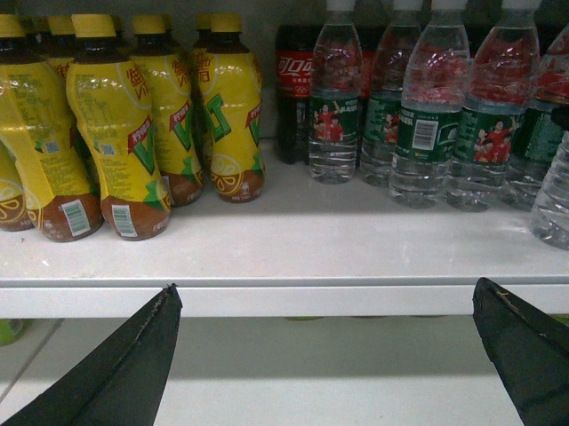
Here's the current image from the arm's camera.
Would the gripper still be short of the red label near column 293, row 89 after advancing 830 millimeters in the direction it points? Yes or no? No
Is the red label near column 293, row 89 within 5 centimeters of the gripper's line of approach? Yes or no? Yes
